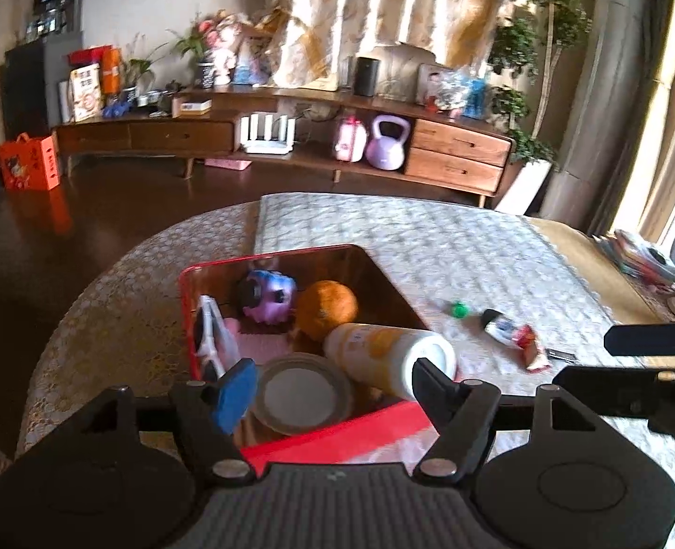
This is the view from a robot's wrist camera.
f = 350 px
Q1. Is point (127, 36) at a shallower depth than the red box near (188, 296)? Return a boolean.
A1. false

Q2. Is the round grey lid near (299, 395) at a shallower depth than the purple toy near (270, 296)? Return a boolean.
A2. true

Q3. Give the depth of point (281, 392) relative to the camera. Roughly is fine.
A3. Looks like 10in.

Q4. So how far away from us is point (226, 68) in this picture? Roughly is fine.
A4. Roughly 62in.

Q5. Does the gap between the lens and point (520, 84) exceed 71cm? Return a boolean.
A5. true

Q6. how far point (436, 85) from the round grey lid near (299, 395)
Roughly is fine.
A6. Just about 69in.

